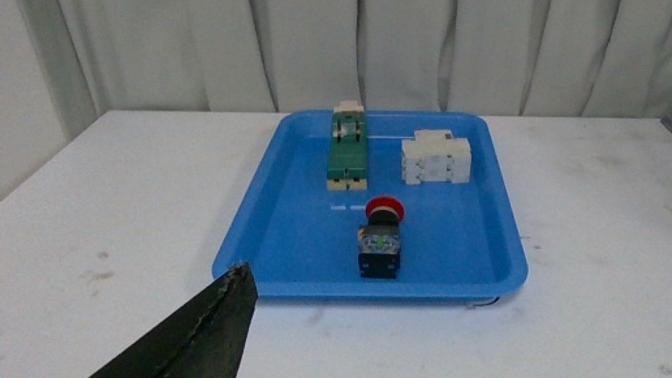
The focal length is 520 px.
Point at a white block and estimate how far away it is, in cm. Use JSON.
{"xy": [435, 159], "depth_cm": 58.6}
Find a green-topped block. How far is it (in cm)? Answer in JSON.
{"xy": [347, 146], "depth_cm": 60.1}
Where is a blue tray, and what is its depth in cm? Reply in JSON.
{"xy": [294, 248], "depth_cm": 49.7}
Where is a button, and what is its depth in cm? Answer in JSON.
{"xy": [382, 237], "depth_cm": 46.5}
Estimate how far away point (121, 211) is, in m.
0.547
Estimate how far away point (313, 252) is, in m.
0.492
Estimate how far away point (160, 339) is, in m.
0.076
